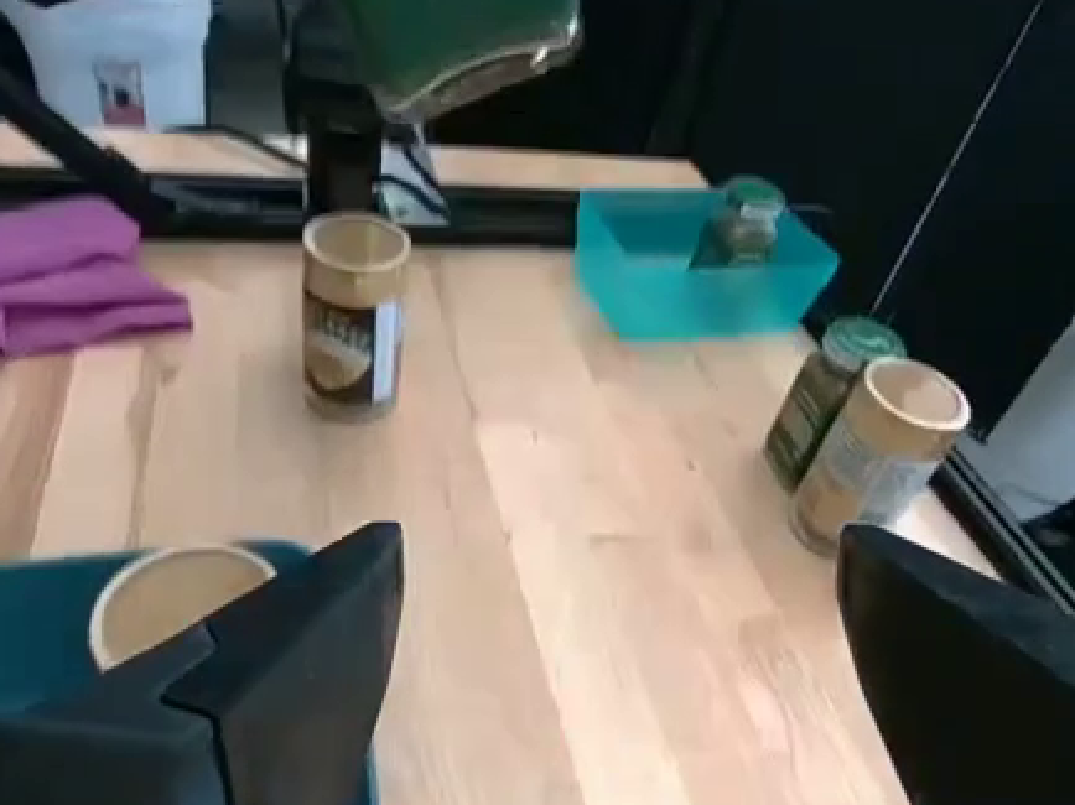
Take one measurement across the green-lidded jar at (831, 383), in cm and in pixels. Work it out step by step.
Real size ≈ 11.0 cm
Edge pixels: (769, 460), (878, 326)
Size in pixels = √((878 - 769)² + (460 - 326)²) = 173 px
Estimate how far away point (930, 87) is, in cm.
135.1
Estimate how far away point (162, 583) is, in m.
0.261
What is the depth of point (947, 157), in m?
1.444
